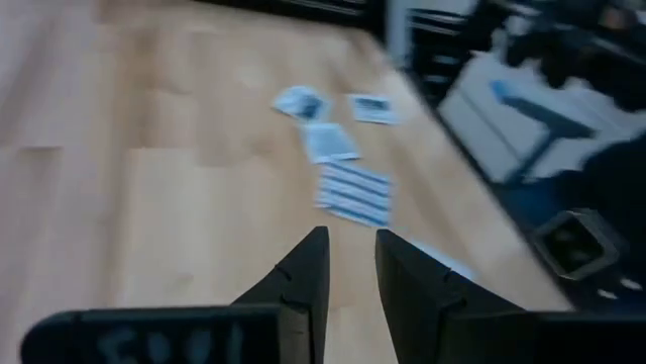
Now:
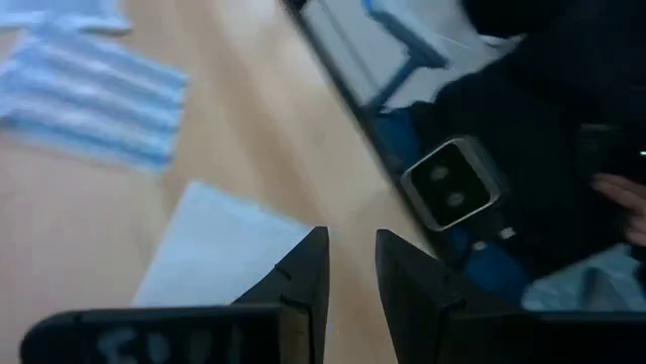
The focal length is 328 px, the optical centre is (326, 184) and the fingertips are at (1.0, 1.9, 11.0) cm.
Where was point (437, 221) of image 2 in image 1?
[565, 271]
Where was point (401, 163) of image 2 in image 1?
[532, 226]
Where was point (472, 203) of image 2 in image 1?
[590, 258]
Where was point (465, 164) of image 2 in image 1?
[585, 231]
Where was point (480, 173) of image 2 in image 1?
[600, 238]
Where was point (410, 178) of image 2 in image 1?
[539, 236]
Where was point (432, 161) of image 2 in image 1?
[557, 226]
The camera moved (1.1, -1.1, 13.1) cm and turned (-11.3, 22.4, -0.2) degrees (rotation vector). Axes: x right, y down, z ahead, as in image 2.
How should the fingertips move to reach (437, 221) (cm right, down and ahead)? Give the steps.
Same point in image 1: (565, 271)
Lens distortion: small, but the parallax is too slight for a reliable depth
Depth by eye ≈ 20.1 cm
Right of the camera = (x - centre x) × depth / focal length = (437 - 326) × 20.1 / 328 = 6.8 cm
Down from the camera = (y - centre y) × depth / focal length = (221 - 184) × 20.1 / 328 = 2.3 cm
Offset = (right, down, depth) - fingertips = (6.8, 2.3, 20.1) - (1.0, 1.9, 11.0) = (5.8, 0.4, 9.1) cm
Would closing now pinch that exact spot? no
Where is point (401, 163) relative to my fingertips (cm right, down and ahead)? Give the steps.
Same point in image 1: (532, 226)
Lens distortion: small, but the parallax is too slight for a reliable depth
Depth by eye ≈ 23.5 cm
Right of the camera = (x - centre x) × depth / focal length = (401 - 326) × 23.5 / 328 = 5.4 cm
Down from the camera = (y - centre y) × depth / focal length = (163 - 184) × 23.5 / 328 = -1.5 cm
Offset = (right, down, depth) - fingertips = (5.4, -1.5, 23.5) - (1.0, 1.9, 11.0) = (4.4, -3.4, 12.5) cm
Would closing now pinch that exact spot? no
